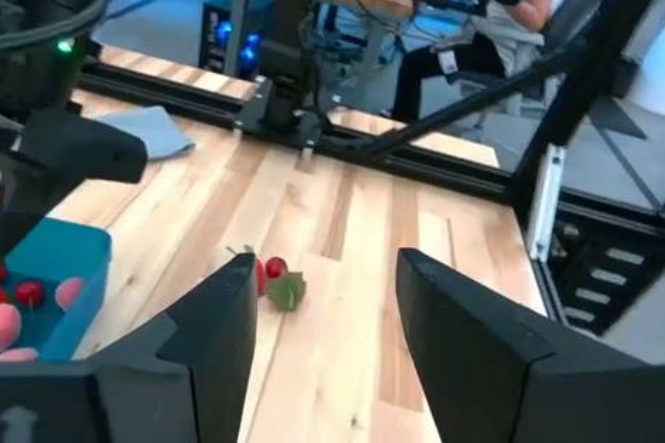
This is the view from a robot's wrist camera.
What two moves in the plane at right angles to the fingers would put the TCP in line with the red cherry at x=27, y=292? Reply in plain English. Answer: Lining the jaws up with the red cherry at x=27, y=292 requires a translation of 22.2 cm to the left and 15.5 cm down.
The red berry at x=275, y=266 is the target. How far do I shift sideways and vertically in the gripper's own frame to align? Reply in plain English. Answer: The alignment correction needed for the red berry at x=275, y=266 in the tool frame is 1.8 cm to the left and 17.3 cm down.
